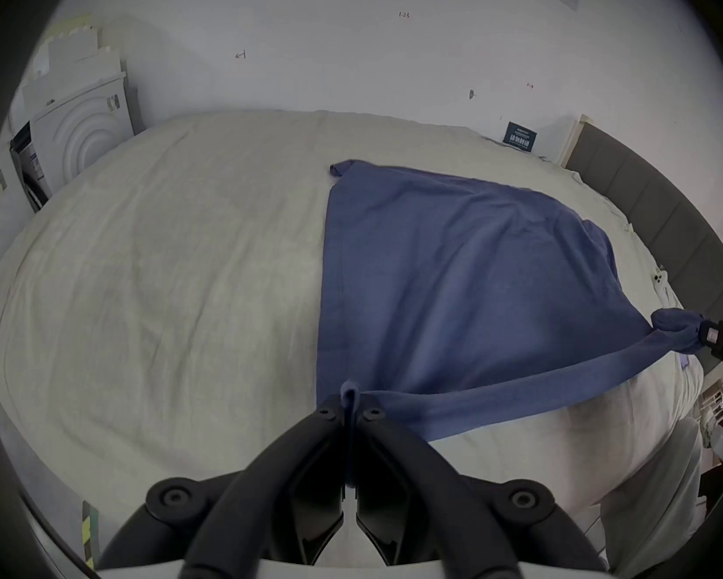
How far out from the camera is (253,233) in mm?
274

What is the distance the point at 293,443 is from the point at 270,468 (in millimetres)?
14

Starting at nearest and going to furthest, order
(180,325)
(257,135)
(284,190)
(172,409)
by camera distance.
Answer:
1. (172,409)
2. (180,325)
3. (284,190)
4. (257,135)

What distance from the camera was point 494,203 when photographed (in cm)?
36.1

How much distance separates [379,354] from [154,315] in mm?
221

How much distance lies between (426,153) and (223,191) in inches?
17.76

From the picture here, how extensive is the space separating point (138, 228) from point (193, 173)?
6.51 inches

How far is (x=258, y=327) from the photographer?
20.4cm

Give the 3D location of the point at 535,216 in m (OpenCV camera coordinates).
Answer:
(0.316, -0.131, 0.368)

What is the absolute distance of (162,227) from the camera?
26.4cm

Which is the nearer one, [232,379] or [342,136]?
[232,379]

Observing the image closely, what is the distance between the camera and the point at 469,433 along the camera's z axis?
6.67 inches

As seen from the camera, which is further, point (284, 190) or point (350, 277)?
point (284, 190)

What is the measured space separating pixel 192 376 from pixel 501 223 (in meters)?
0.418

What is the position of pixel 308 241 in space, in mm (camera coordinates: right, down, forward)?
(-60, -55, 277)

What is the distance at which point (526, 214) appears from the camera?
14.44 inches

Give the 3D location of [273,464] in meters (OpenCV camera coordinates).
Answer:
(-0.025, 0.051, 0.057)

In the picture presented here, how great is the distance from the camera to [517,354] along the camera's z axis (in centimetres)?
20.5

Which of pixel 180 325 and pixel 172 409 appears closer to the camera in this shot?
pixel 172 409

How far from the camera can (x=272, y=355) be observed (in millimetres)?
190

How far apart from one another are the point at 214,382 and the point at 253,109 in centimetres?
113.6

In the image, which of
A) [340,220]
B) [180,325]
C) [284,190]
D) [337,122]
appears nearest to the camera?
[180,325]

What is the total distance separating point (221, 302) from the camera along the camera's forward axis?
0.212 meters
